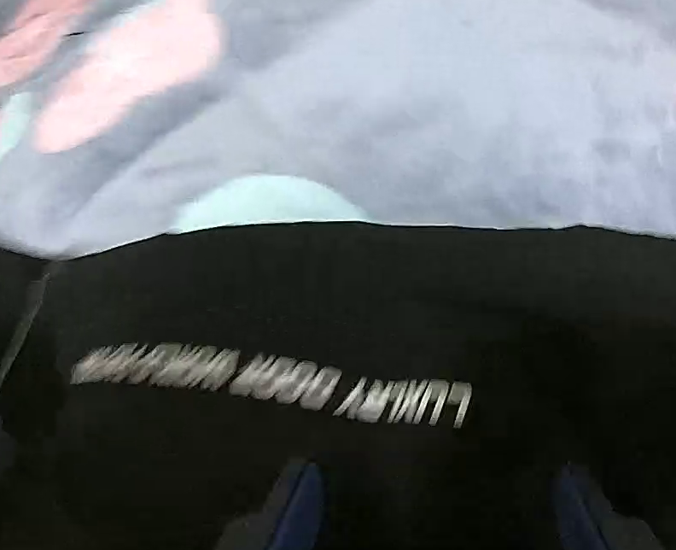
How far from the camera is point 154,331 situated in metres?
0.208

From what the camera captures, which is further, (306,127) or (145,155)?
(145,155)

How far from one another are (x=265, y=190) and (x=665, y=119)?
0.249 m

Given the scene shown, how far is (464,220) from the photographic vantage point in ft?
0.914

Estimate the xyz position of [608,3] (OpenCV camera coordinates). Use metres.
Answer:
(0.184, -0.206, 0.310)

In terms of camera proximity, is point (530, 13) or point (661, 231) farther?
point (530, 13)

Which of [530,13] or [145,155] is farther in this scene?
[145,155]

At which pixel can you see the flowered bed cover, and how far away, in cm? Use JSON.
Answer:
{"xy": [482, 110], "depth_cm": 30.1}

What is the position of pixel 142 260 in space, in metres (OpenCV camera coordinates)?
(-0.096, -0.009, 0.245)

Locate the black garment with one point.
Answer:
(439, 366)

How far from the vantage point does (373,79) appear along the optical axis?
1.136ft

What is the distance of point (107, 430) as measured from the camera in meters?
0.186

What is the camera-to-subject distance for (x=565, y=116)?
27.8cm

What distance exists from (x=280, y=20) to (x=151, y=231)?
21.2cm

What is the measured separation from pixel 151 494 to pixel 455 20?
1.153 feet

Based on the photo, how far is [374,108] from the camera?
33.4cm

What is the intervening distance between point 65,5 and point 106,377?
0.753 meters

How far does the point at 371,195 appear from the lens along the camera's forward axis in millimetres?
307

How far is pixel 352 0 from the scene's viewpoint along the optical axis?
40.1 centimetres
